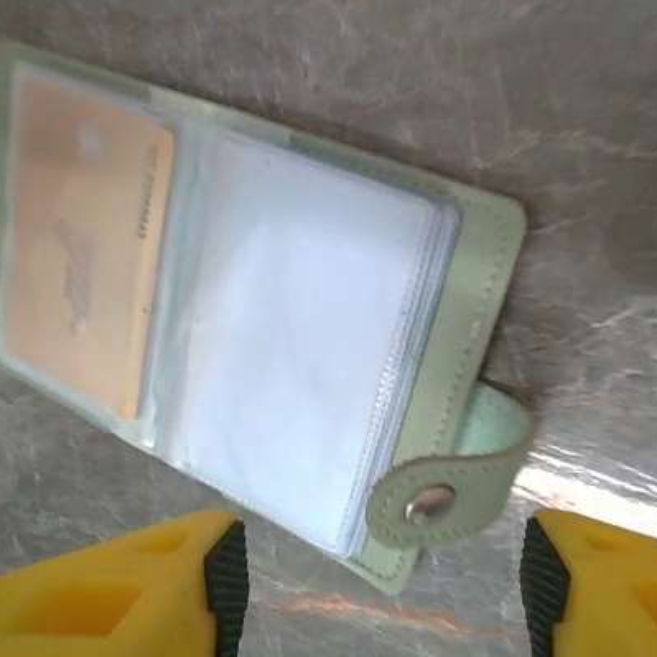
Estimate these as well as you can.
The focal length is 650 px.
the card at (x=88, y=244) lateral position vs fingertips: left by 83 millimeters
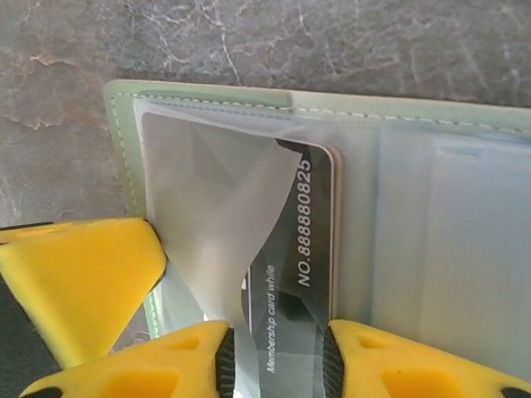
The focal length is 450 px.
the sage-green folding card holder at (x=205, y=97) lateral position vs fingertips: left by 17 millimeters
